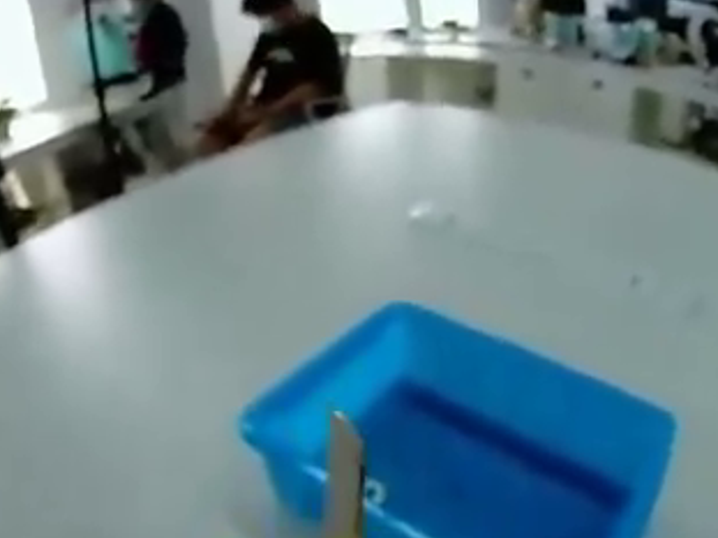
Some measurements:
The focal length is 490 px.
Input: What's the depth to the blue container at pixel <481, 465>? Reply in plain English.
Output: The z-distance from the camera to the blue container at pixel <481, 465> is 24.0 cm.
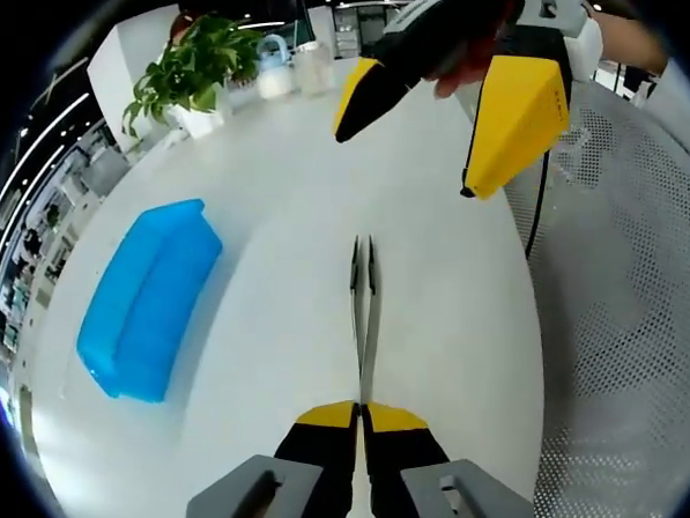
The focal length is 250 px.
Input: What's the depth to the surface at <512, 257>? Reply in plain English.
Output: The z-distance from the camera to the surface at <512, 257> is 15.5 cm.
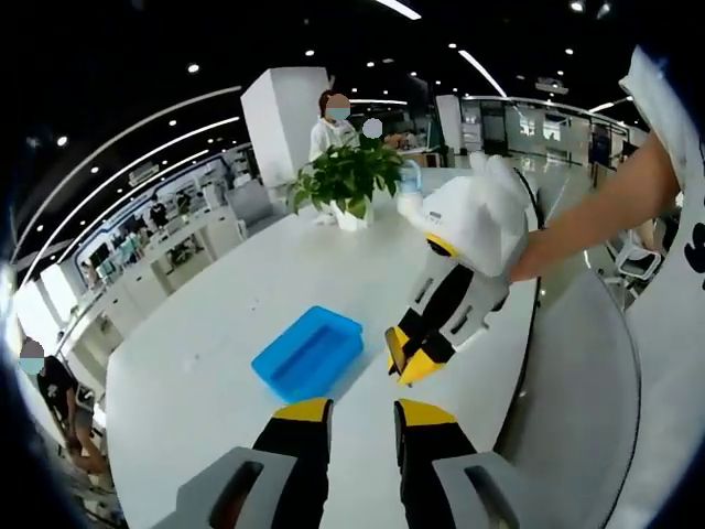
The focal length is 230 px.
Input: What's the depth to the container at pixel <310, 353>? Reply in plain English.
Output: The z-distance from the camera to the container at pixel <310, 353> is 40.6 cm.
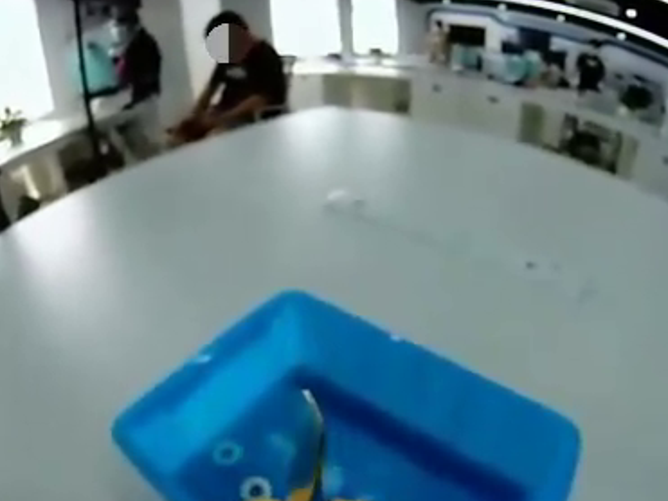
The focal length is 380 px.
Input: What's the depth to the surface at <323, 100>? Reply in plain English.
Output: The z-distance from the camera to the surface at <323, 100> is 263.1 cm.
